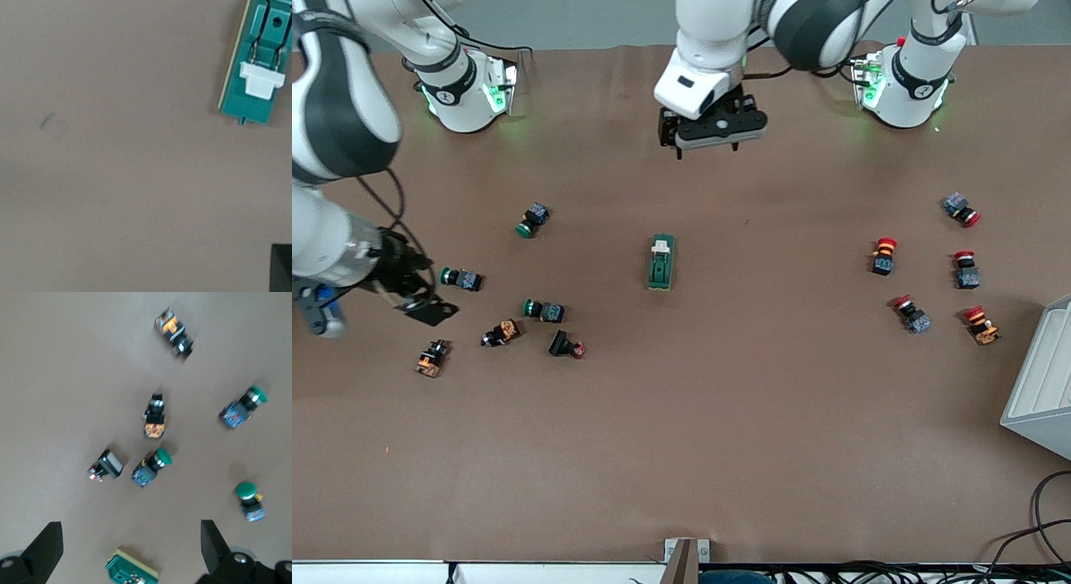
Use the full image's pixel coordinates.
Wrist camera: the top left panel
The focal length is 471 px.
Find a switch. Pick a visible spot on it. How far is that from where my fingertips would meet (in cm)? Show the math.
Where the fingertips would meet: at (131, 270), depth ≈ 16.4 cm
Switch: at (264, 56), depth ≈ 41.7 cm
Forward = object depth − fingertip depth = 41.7 − 16.4 = 25.3 cm
Right of the fingertips ≈ 10.2 cm
Down from the fingertips ≈ -9.4 cm
Distance = √(forward² + right² + down²) = √(25.3² + 10.2² + (-9.4)²) = 28.9 cm
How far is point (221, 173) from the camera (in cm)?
46.7
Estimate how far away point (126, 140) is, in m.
0.462
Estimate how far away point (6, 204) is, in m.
0.470
